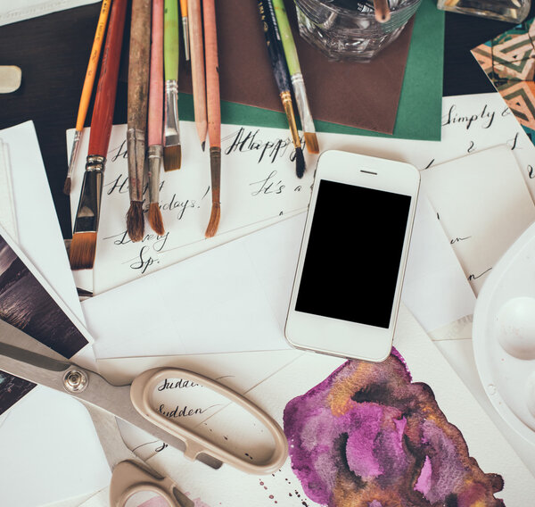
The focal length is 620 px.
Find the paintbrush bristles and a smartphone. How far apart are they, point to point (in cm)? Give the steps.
Paintbrush bristles: pixel (135, 221), depth ≈ 35.7 cm
Smartphone: pixel (352, 257), depth ≈ 35.4 cm
Offset across the image ≈ 12.6 cm
Depth offset = 35.7 - 35.4 = 0.3 cm
Total distance = √(offset across the image² + depth offset²) = √(12.6² + 0.3²) = 12.6 cm
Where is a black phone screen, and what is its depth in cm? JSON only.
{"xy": [354, 254], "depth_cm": 35.4}
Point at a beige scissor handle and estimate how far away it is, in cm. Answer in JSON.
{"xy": [196, 439], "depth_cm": 34.0}
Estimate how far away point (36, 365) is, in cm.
34.2
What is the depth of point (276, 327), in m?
0.36
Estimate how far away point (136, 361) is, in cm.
36.0
